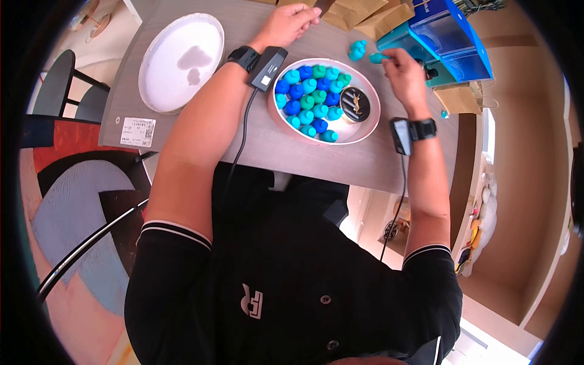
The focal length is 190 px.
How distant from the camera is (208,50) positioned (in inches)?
9.35

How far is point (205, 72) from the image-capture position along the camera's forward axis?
0.247m

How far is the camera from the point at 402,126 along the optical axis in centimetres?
27.6

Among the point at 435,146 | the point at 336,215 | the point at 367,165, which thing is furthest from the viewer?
the point at 336,215

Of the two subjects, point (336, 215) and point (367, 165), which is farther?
point (336, 215)

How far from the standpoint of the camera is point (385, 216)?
3.589 feet

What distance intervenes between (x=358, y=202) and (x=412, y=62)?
1042 mm

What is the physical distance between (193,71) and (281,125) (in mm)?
196

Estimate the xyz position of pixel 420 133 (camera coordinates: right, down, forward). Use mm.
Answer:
(212, -101, 276)

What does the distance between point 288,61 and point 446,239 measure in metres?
0.438

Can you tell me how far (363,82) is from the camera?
30.6cm

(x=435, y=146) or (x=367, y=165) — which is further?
(x=367, y=165)

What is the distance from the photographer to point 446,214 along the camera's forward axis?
0.926ft

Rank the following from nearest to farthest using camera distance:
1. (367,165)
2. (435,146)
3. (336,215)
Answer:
1. (435,146)
2. (367,165)
3. (336,215)

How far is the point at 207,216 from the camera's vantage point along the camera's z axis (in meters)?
0.213

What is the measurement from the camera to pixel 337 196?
0.520 metres

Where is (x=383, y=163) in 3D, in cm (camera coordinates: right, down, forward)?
(19.3, -6.1, 41.0)

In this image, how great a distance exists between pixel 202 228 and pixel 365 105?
0.350 m

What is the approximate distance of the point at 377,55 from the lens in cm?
28.8

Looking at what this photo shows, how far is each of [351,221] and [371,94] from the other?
101.9 cm

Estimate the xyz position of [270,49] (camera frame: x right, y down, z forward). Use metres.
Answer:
(-0.043, -0.195, 0.205)

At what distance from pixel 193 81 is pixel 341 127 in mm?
296
